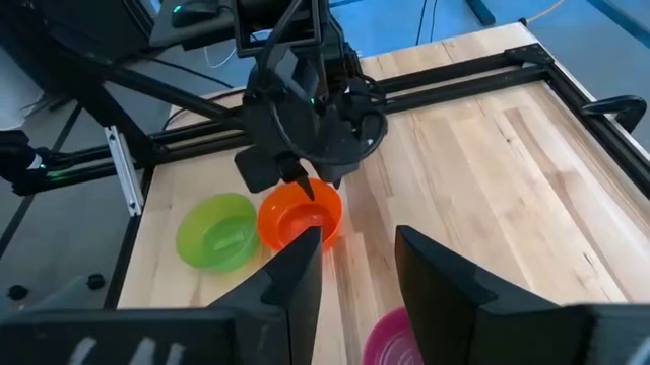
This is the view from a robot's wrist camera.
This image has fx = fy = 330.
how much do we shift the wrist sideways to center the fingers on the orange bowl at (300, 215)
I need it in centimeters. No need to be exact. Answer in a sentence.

Lining my fingers up with the orange bowl at (300, 215) takes a sideways move of 6 cm to the left.

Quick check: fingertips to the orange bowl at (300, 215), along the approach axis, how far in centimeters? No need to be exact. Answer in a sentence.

Along where the gripper points, the separation between its tips and the orange bowl at (300, 215) is 35 cm.

